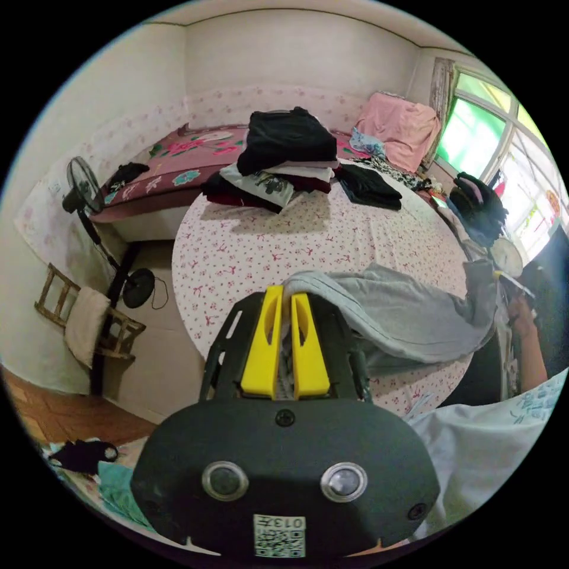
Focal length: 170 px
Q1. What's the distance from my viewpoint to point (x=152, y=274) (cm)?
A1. 139.6 centimeters

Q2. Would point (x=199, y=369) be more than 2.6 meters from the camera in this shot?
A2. no

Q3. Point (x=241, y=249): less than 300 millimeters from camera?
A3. no

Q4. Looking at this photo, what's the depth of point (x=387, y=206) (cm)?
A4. 69.1 centimeters

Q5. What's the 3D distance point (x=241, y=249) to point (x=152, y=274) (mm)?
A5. 1544 millimeters

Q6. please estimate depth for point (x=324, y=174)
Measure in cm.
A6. 52.5 centimeters

